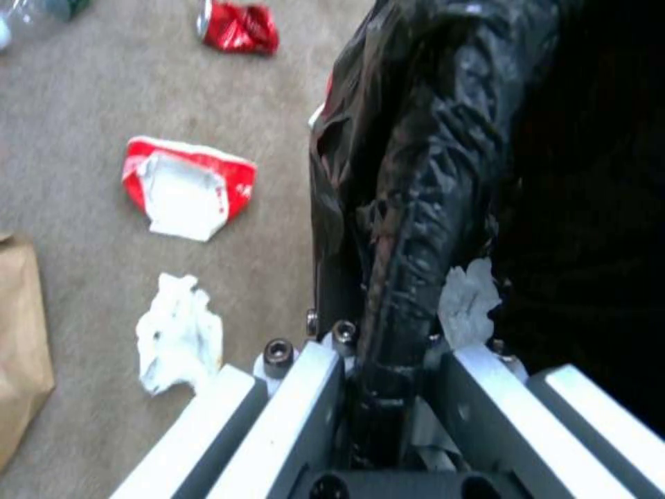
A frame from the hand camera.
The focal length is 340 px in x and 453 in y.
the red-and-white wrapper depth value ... 16 inches
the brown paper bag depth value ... 12 inches
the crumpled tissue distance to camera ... 15 inches
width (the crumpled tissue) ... 4 inches
